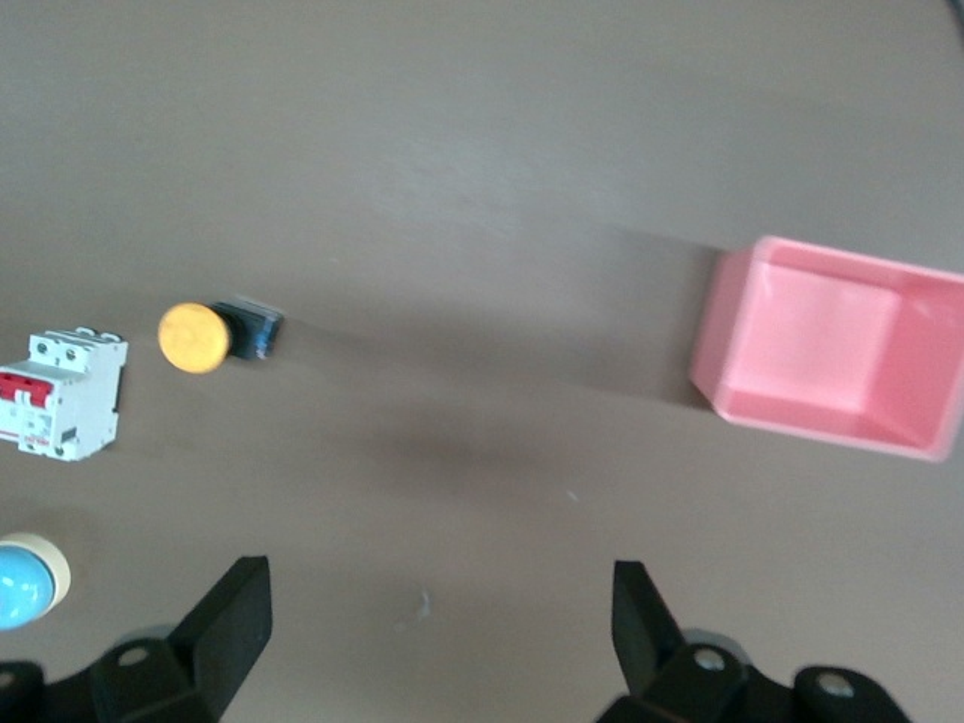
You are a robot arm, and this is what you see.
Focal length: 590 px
Operator: If the gripper needs to reach the yellow button at x=198, y=336, does it go right or left from the camera's viewpoint? Format: JSON
Robot: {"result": "left"}
Operator: If you ran np.fliplr on the photo, which side would the pink-red box at x=832, y=348 appear on, right or left? Format: JSON
Robot: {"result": "left"}
Operator: If one sentence says the pink-red box at x=832, y=348 is not left of centre and another says the pink-red box at x=832, y=348 is not right of centre, which sentence is wrong, the second or the first? Format: JSON
Robot: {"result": "the second"}
Operator: If the image were mistakenly rotated a full 360 degrees, which side of centre would the yellow button at x=198, y=336 land on, right or left? Format: JSON
Robot: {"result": "left"}
